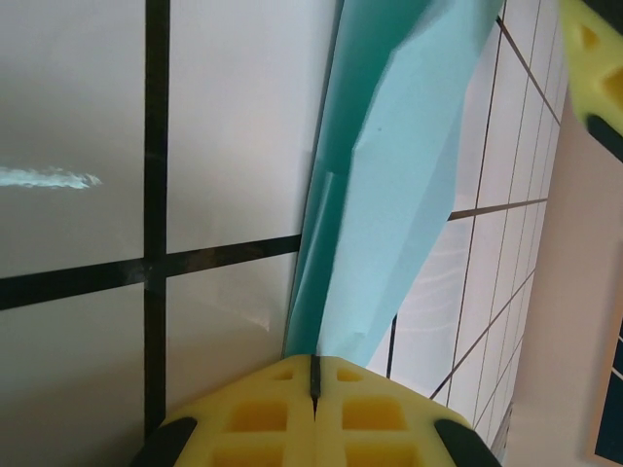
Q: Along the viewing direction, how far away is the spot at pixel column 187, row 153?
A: roughly 2.5 inches
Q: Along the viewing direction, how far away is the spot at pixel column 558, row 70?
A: roughly 16.2 inches
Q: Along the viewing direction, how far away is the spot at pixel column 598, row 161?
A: roughly 20.2 inches
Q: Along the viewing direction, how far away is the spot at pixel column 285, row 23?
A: roughly 3.0 inches
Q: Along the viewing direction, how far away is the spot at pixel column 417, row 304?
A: roughly 6.5 inches
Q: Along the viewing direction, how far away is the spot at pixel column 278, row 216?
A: roughly 3.3 inches
